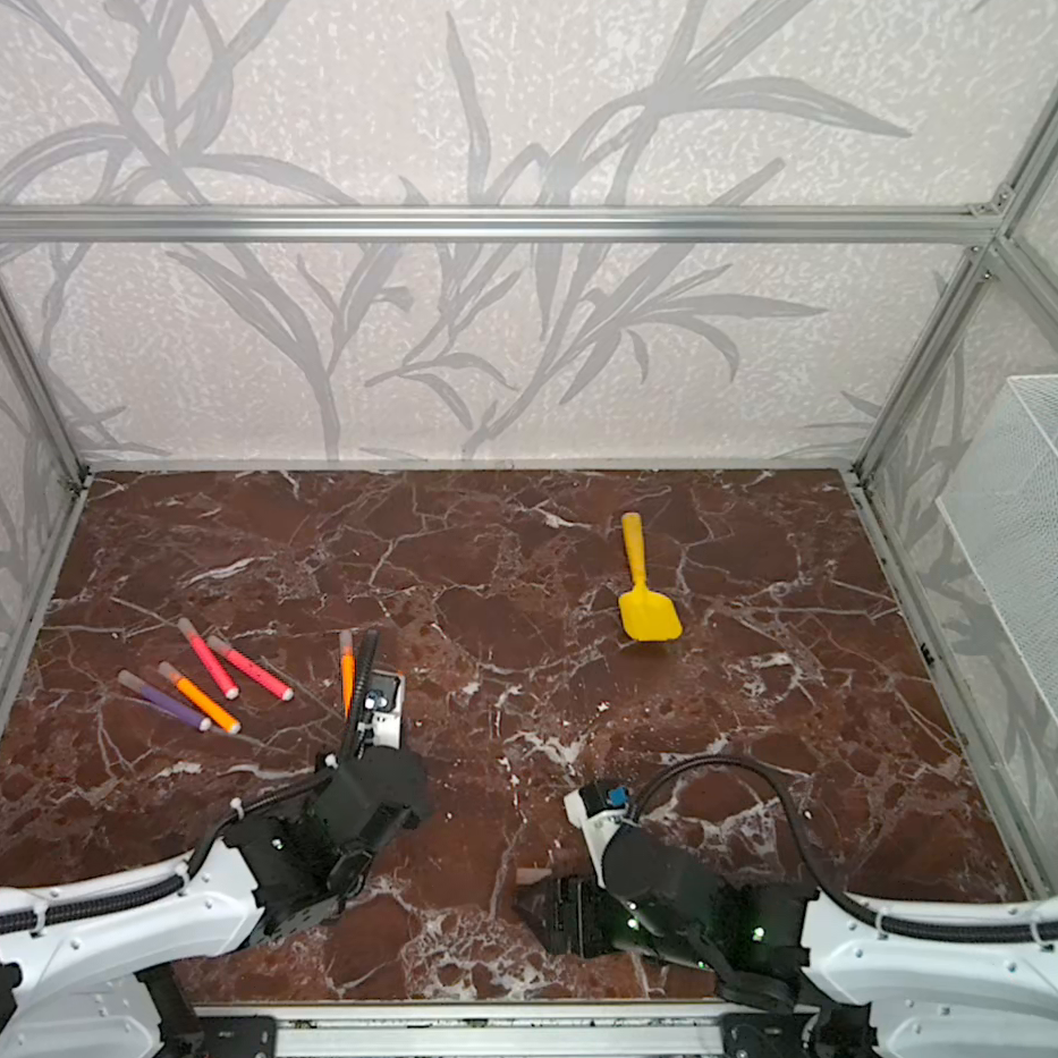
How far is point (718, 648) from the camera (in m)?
1.045
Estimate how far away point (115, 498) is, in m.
1.213
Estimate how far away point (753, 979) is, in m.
0.611
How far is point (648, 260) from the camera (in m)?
1.033
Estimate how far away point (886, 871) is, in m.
0.863
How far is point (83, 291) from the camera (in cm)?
104.9
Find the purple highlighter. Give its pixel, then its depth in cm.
(130, 682), 100.1 cm
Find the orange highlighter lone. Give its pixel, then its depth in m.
(229, 722), 0.965 m
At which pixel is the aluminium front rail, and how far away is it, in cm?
(335, 1051), 76.5 cm
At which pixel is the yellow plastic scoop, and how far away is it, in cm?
(648, 615), 106.0 cm
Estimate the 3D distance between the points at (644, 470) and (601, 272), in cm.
31.9
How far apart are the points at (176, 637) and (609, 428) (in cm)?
68.0
